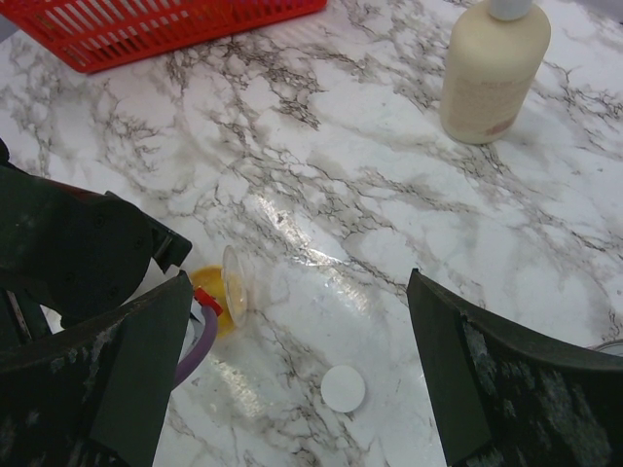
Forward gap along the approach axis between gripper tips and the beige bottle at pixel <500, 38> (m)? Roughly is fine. Roughly 0.22 meters ahead of the tips.
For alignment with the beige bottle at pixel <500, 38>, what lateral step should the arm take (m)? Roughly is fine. 0.15 meters to the right to line up with the beige bottle at pixel <500, 38>.
